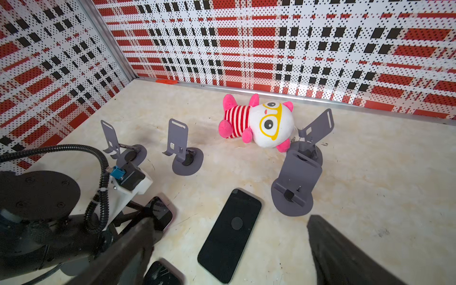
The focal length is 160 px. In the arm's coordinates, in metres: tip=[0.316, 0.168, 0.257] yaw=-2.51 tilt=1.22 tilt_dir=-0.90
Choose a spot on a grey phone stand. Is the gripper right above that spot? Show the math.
Grey phone stand: pixel (292, 187)
Where the gripper would land: (247, 274)
Gap right in the picture ≈ 0.094 m
Gap up in the picture ≈ 0.112 m
Picture right, in the arm's axes = (cos(yaw), sin(yaw)) = (cos(-2.51), sin(-2.51)) = (-0.807, -0.590)
Picture up, in the arm's axes = (-sin(yaw), cos(yaw)) = (0.590, -0.807)
Move = gap right × picture right + gap up × picture up = 0.094 × (-0.807, -0.590) + 0.112 × (0.590, -0.807) = (-0.010, -0.146) m
Goal = tip + move = (0.316, 0.168) + (-0.010, -0.146) = (0.306, 0.022) m
Length of the move = √((-0.010)² + (-0.146)²) = 0.146 m
Lined up (within 0.02 m)? 0.146 ≥ 0.02, so no
